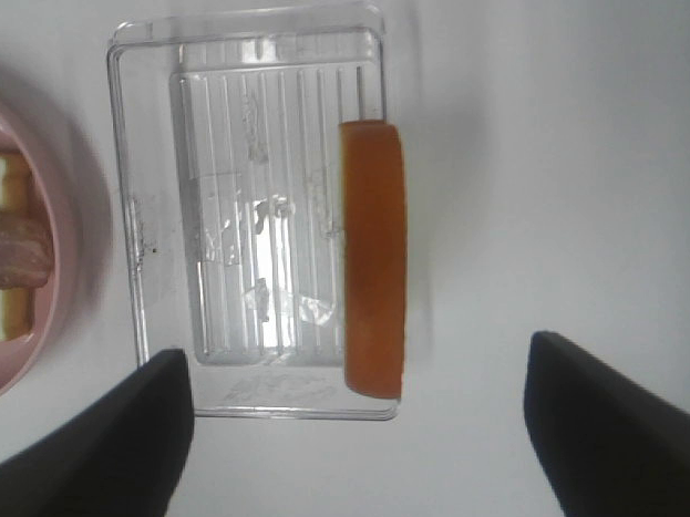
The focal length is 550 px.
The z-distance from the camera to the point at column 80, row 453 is 3.1 in.
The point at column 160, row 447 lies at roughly 4.1 in from the camera.
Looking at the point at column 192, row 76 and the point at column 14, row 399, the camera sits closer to the point at column 192, row 76.
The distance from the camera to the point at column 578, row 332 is 12.0 in.
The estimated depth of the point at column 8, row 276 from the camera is 12.3 in.
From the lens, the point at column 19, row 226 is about 12.3 in away.
